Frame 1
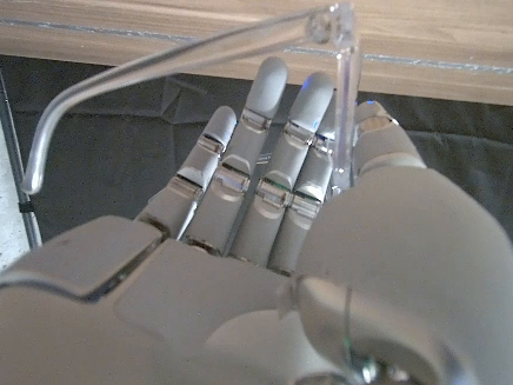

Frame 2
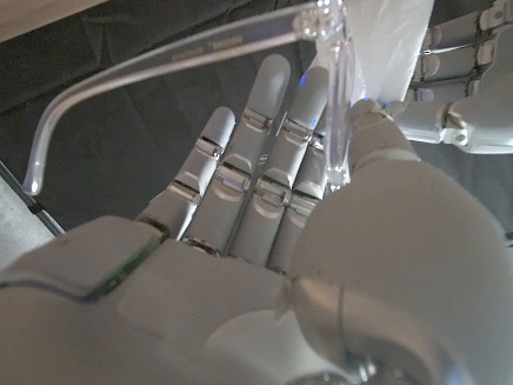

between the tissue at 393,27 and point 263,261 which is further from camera The tissue at 393,27
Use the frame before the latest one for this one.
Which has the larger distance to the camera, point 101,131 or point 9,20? Point 101,131
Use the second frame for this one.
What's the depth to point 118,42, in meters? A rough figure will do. About 0.54 meters
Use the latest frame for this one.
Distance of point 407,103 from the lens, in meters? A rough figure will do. About 0.16 meters
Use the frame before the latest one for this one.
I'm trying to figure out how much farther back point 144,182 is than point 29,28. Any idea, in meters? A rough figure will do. About 0.30 meters
